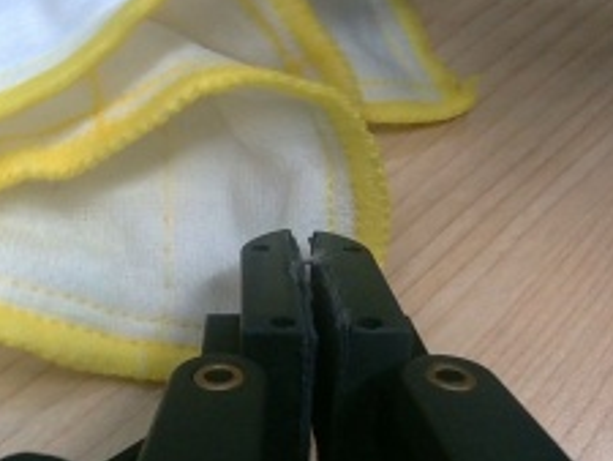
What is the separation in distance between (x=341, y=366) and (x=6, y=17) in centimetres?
7.7

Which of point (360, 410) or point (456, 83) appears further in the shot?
point (456, 83)

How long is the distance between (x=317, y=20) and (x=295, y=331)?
9.8cm

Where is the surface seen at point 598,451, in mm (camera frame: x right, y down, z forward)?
(51, 39, 107)

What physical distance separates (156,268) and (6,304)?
0.026 metres

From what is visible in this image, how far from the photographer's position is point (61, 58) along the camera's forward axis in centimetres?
9.4

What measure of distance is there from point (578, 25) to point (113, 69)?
0.134m

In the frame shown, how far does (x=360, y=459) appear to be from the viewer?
0.076 metres

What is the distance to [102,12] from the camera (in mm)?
100

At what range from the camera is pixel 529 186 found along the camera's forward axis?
13.9 centimetres

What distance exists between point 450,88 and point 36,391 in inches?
4.58

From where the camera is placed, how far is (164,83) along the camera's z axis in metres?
0.090

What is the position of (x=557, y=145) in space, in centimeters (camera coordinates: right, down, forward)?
(5.8, -2.0, 14.7)

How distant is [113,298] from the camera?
0.296 ft

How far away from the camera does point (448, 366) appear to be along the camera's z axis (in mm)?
71

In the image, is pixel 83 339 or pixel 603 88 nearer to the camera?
pixel 83 339

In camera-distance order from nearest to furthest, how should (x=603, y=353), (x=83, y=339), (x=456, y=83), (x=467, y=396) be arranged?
1. (x=467, y=396)
2. (x=83, y=339)
3. (x=603, y=353)
4. (x=456, y=83)

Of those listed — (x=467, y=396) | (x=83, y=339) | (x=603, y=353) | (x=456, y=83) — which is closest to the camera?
(x=467, y=396)

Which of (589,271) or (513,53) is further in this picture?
(513,53)

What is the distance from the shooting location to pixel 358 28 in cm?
15.6

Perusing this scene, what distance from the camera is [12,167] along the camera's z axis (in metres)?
0.091

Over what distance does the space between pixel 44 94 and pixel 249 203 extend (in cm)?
3.7

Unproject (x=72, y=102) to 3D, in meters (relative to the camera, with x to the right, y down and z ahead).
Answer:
(-0.037, -0.020, 0.091)
